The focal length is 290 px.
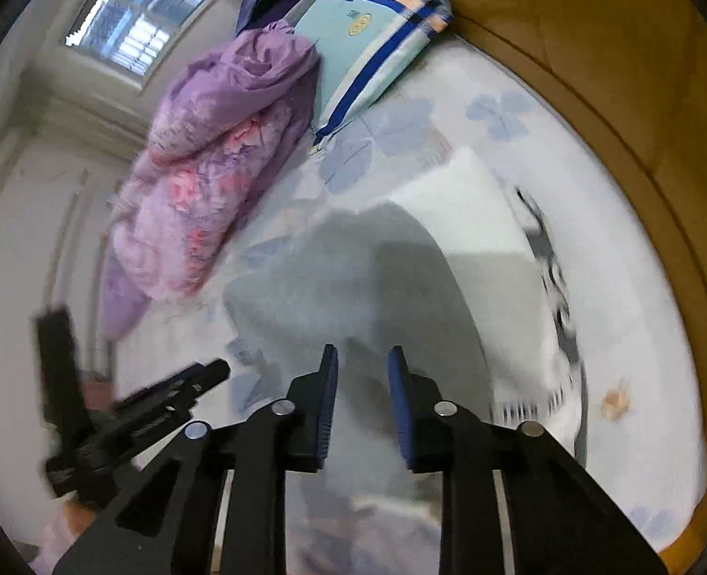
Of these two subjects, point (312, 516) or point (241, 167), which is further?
point (241, 167)

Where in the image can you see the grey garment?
[361, 277]

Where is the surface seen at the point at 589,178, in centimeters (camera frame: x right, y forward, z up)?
(28.1, 24.1, 12.9)

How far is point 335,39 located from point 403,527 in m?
0.85

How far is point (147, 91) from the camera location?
5.984ft

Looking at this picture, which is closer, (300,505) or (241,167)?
(300,505)

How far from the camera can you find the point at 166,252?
643mm

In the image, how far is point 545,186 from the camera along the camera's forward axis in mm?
274

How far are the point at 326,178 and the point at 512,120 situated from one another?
1.059 ft

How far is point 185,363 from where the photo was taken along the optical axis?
67.1 cm

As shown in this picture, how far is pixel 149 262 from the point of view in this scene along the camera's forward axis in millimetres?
750

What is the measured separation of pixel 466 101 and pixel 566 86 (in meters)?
0.17

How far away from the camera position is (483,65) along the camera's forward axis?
328mm

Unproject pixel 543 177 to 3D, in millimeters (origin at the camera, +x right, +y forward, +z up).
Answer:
(229, 276, 132)

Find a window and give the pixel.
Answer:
(136, 25)

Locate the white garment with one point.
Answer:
[478, 221]

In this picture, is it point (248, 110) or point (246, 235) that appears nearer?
point (248, 110)

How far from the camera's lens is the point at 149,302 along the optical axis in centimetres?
93.6

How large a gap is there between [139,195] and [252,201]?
1036 millimetres

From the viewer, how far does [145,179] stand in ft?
3.57
